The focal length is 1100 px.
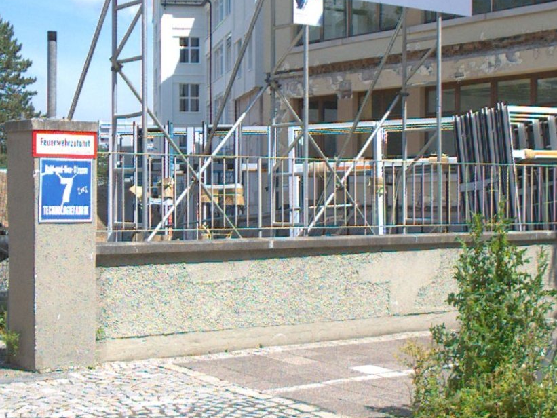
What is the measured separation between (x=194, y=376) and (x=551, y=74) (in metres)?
22.9

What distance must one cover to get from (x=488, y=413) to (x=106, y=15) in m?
5.77

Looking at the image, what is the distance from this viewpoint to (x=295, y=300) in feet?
34.7

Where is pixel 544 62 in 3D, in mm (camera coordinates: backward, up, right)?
(-29605, 3675, 6960)

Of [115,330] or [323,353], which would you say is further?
[323,353]

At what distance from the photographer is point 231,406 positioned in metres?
7.77

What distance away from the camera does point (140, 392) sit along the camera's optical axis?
8.01 meters

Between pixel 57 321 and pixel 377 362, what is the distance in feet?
9.34

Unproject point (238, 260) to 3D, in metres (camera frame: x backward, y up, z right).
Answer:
(-10.12, -0.45, -0.37)

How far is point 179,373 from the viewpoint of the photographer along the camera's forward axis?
29.2 feet

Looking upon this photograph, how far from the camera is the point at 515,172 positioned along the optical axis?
15.9 m

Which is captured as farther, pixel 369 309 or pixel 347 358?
pixel 369 309

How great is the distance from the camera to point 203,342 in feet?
32.3

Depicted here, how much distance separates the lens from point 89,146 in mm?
8953

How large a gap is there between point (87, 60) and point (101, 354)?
3204 millimetres

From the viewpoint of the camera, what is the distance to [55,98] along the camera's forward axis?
351 inches

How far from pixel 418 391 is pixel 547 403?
1911 millimetres

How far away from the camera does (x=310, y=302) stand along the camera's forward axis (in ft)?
35.0

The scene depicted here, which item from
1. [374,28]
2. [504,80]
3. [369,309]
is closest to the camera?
[369,309]

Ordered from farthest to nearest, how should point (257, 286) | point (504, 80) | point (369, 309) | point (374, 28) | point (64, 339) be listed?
point (374, 28), point (504, 80), point (369, 309), point (257, 286), point (64, 339)

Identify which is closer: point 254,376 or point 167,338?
point 254,376

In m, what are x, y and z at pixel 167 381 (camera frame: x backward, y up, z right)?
(-8.56, -1.29, -0.88)

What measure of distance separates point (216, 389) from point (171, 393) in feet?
1.31
